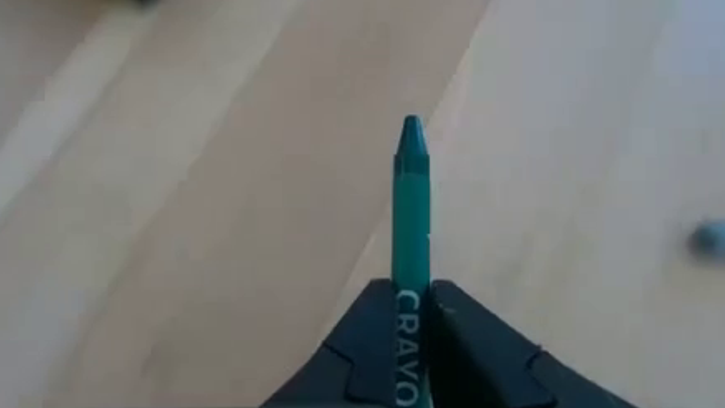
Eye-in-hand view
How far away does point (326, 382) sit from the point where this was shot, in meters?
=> 0.065 m
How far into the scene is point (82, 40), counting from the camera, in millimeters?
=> 147 mm
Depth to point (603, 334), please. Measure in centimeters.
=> 12.3 cm
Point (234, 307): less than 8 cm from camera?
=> Nope
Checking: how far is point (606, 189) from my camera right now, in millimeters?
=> 136 mm
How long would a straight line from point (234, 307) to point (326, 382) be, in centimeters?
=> 6.3 cm
